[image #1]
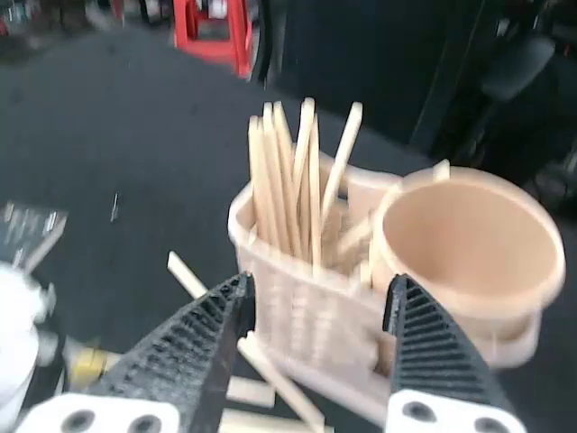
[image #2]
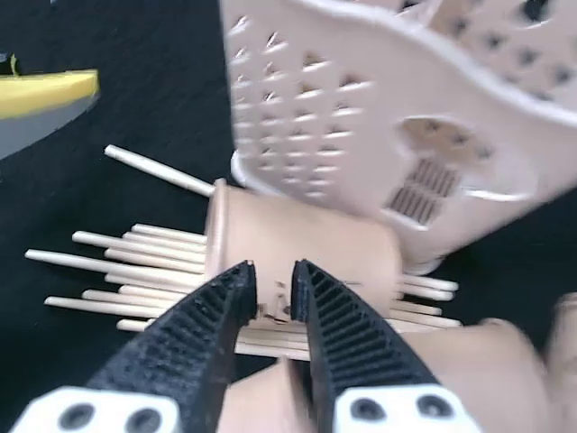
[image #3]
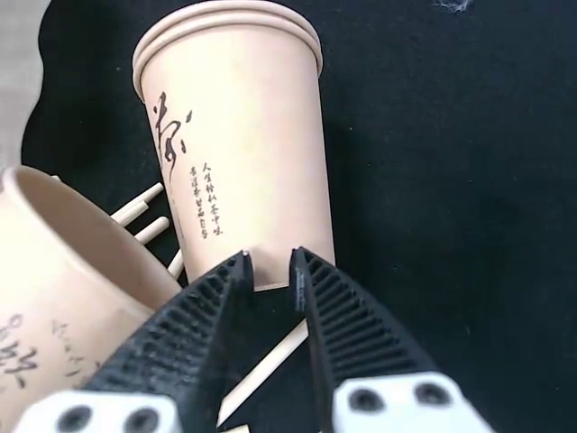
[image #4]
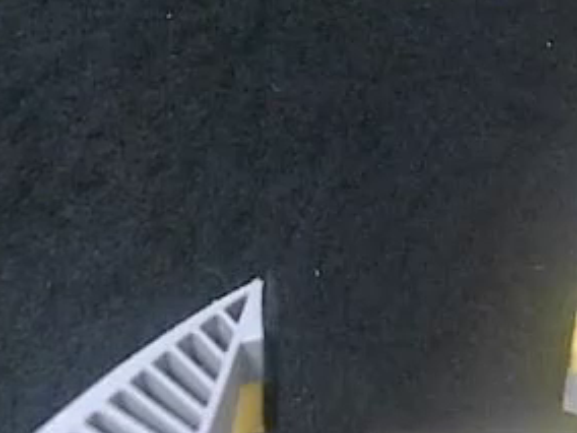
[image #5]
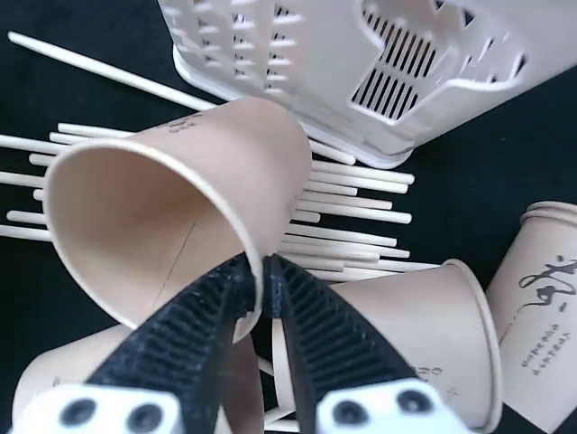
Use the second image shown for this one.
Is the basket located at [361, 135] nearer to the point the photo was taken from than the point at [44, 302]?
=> Yes.
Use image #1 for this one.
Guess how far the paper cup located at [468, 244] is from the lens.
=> 22.6 centimeters.
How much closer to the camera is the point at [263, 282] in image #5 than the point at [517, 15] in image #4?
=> 12.4 centimeters.
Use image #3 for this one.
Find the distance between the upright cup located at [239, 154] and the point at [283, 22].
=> 4.3 centimeters.
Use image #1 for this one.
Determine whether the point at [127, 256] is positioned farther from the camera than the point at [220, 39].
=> No.
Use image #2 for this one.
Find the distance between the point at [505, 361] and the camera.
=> 16.4 centimeters.
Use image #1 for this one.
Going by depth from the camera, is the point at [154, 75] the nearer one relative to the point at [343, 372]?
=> No.
